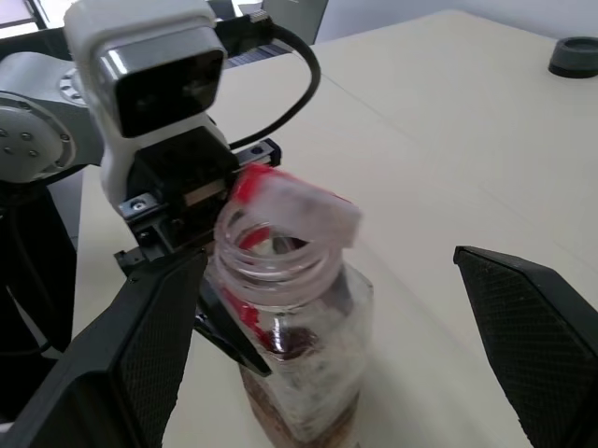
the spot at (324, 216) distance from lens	0.096 m
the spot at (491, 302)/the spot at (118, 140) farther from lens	the spot at (118, 140)
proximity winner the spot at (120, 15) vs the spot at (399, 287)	the spot at (120, 15)
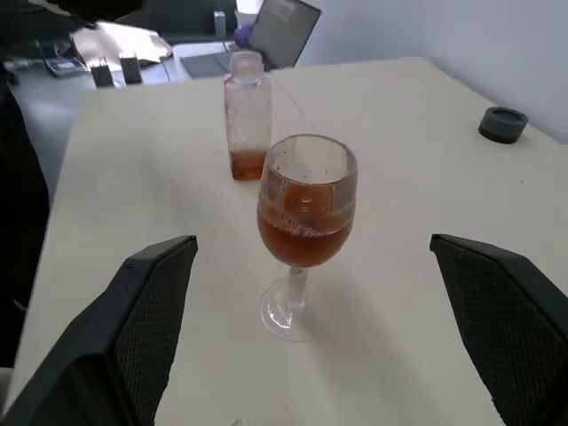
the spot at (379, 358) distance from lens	0.302 m
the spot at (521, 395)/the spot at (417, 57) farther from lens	the spot at (417, 57)
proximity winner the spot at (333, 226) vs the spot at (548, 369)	the spot at (548, 369)
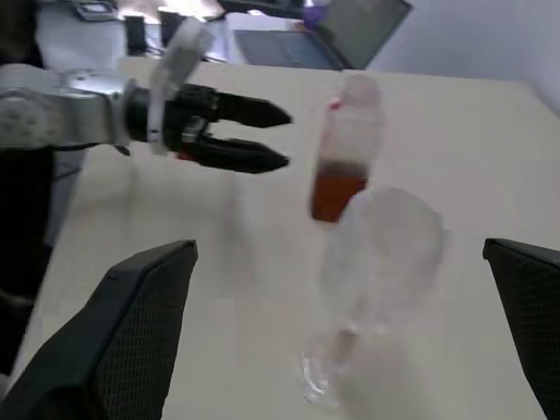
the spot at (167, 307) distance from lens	0.083 m
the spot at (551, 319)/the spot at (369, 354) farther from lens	the spot at (369, 354)
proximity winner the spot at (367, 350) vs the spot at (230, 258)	the spot at (367, 350)
